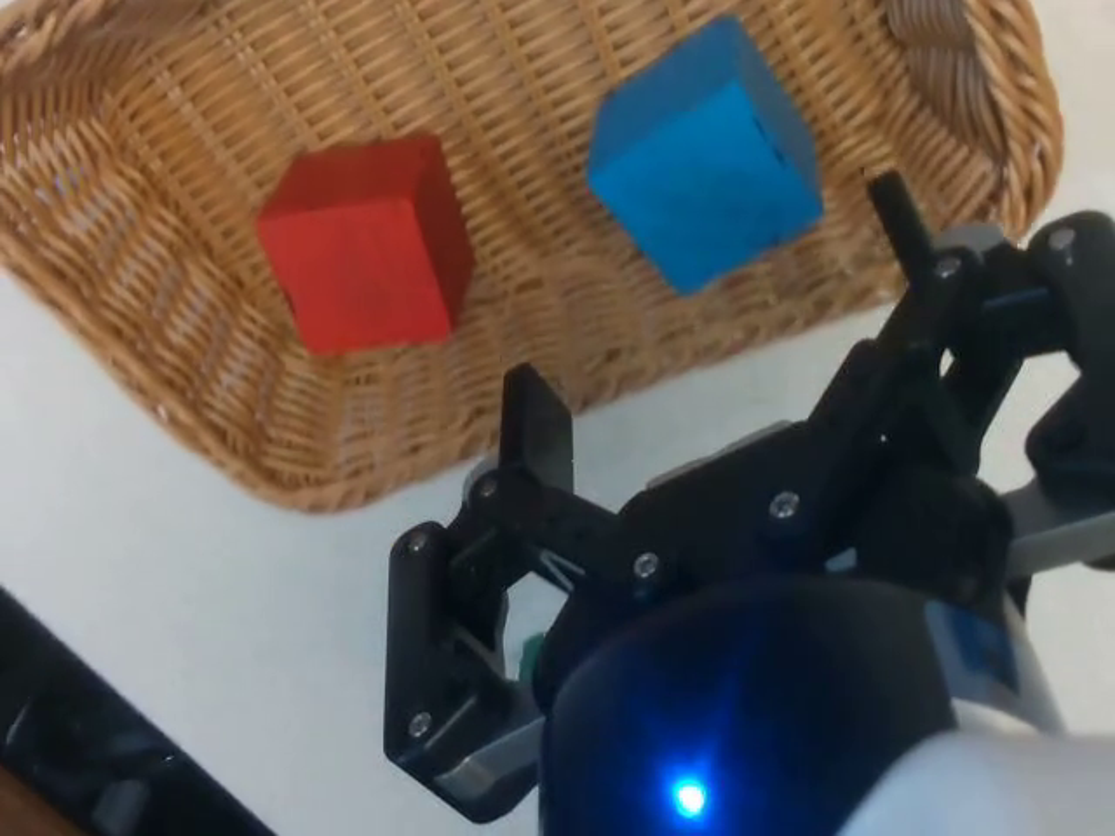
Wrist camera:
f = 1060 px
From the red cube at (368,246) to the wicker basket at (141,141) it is 4.1 inches.
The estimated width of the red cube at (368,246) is 2.6 inches.
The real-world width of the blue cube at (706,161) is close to 2.5 inches.
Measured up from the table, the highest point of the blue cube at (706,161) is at 2.8 inches.
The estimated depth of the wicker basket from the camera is 14.2 inches.
